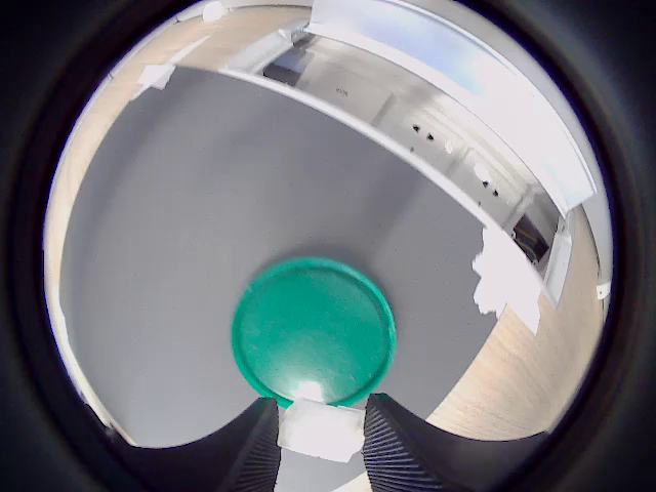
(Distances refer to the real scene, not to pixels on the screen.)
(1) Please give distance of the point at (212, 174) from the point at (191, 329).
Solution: It's about 9.2cm.
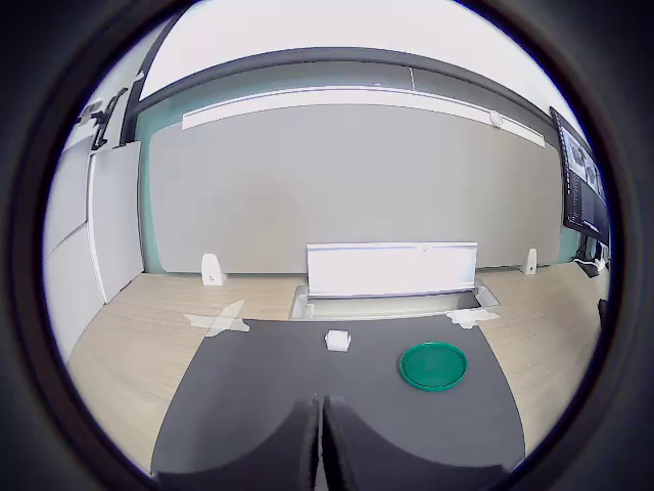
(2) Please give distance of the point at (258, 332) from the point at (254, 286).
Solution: It's about 14.8cm.
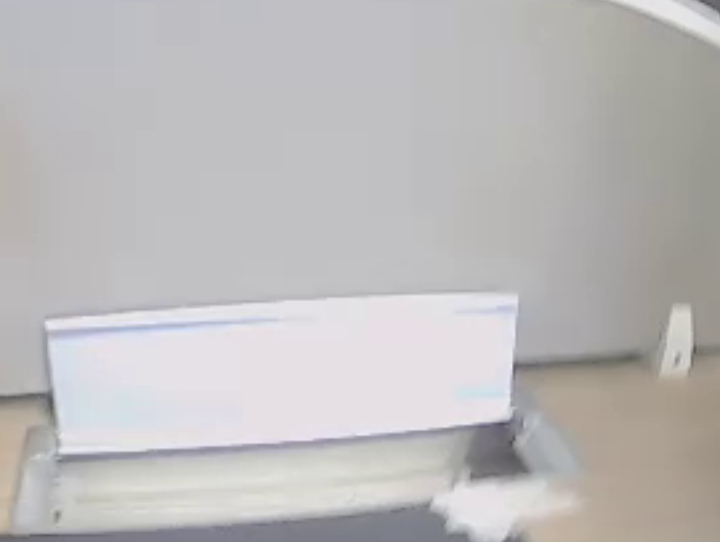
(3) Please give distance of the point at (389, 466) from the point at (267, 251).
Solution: It's about 18.6cm.
